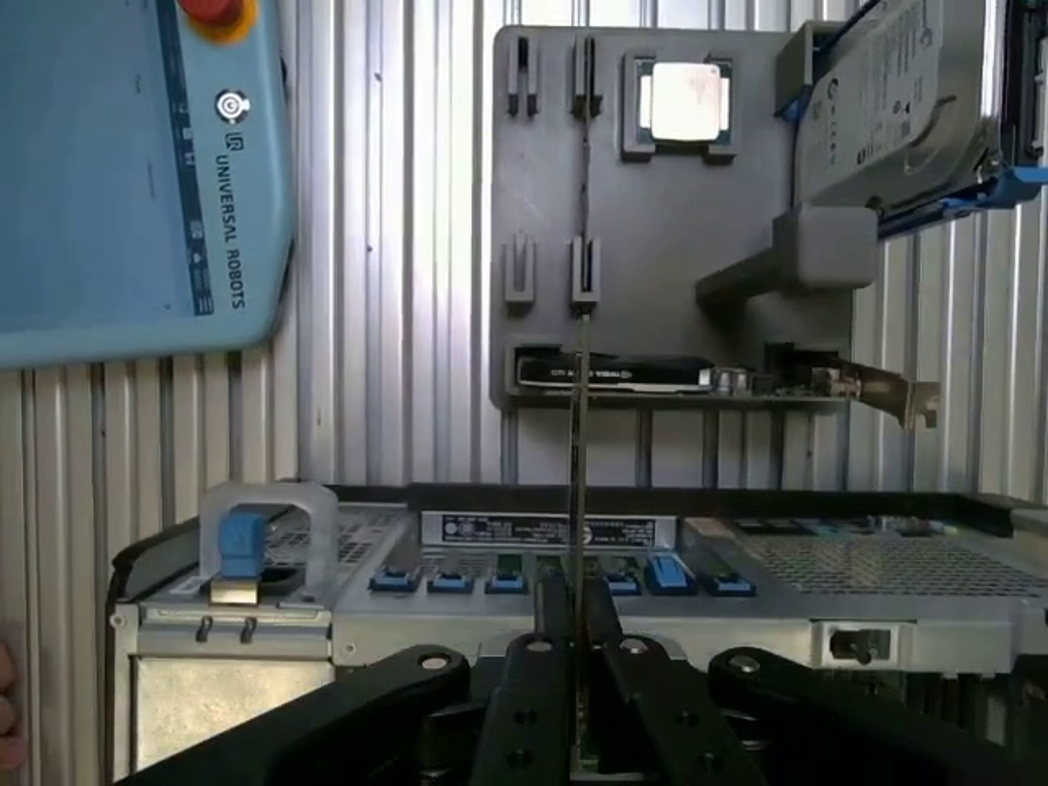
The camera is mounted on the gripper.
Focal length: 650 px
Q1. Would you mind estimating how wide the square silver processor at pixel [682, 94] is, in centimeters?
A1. 4.7 cm

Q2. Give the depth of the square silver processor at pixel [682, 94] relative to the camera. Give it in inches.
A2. 13.8 in

